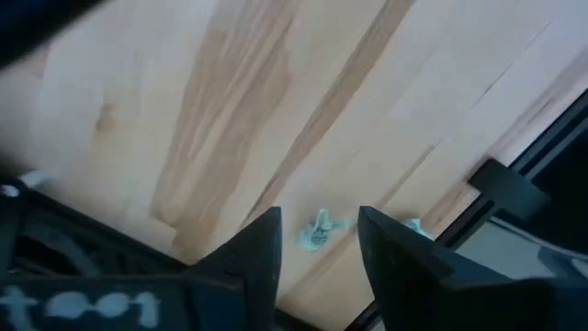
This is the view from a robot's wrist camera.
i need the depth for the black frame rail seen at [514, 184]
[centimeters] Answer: 21 centimeters
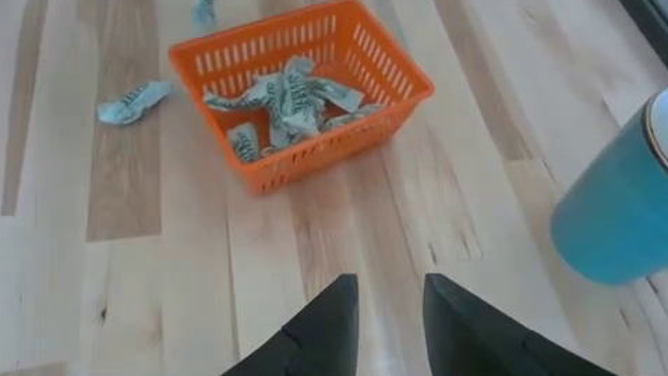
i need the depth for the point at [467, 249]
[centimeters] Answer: 32 centimeters
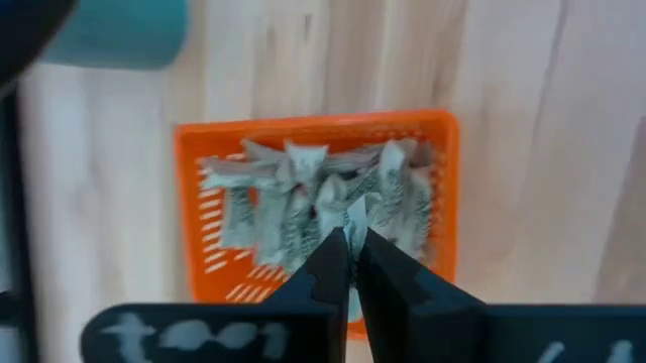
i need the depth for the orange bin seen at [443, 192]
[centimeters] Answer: 15 centimeters
